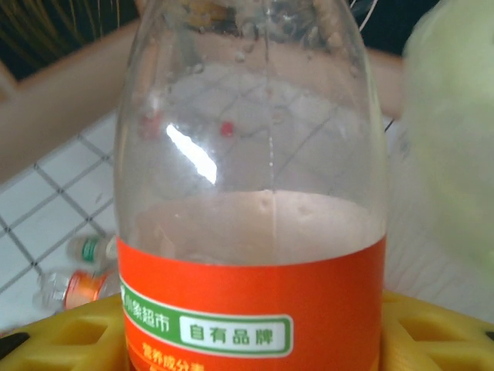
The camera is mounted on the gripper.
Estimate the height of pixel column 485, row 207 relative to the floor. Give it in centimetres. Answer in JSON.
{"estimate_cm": 25.5}
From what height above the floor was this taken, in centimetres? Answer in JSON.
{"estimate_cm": 40.6}
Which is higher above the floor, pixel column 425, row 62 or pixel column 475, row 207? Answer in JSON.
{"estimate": "pixel column 425, row 62"}
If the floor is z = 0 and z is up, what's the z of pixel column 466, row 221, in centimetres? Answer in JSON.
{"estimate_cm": 23.8}
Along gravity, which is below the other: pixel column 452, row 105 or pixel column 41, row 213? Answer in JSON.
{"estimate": "pixel column 41, row 213"}
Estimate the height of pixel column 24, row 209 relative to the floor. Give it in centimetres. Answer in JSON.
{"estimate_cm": 0.0}
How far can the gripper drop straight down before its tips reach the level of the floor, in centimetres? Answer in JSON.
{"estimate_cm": 31.1}
